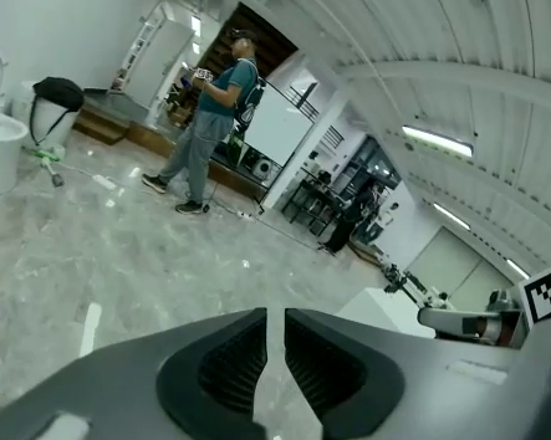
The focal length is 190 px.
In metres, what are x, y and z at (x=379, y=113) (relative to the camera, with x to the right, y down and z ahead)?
(2.064, -2.109, 3.139)

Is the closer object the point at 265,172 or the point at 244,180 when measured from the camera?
the point at 244,180

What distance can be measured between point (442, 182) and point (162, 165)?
5.56 meters

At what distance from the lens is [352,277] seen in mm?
3253

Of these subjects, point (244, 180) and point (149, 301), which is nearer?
point (149, 301)

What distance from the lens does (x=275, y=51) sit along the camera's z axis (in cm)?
272.1

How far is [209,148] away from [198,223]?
0.72 meters

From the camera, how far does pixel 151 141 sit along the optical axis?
231.5cm

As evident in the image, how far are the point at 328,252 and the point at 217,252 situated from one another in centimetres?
261.7

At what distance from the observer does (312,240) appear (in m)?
3.68

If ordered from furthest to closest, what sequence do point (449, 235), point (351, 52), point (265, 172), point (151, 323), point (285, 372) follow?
point (449, 235) > point (265, 172) > point (351, 52) > point (285, 372) > point (151, 323)

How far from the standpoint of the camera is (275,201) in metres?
3.62

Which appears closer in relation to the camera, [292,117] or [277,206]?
[292,117]

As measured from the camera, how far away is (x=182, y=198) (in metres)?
1.93

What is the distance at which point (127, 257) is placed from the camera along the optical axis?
0.96m

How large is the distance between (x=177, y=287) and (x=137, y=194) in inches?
39.98

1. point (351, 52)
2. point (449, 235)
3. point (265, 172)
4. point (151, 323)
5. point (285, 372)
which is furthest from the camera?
point (449, 235)

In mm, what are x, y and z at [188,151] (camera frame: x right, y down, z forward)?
(-840, -668, 1657)

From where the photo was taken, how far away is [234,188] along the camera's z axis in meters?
3.17

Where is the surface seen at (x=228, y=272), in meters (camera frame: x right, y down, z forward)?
(-0.382, 0.428, 1.457)

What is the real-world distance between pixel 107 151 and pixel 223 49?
9.601 ft

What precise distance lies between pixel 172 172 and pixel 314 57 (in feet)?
9.03

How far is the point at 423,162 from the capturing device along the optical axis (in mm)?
3455
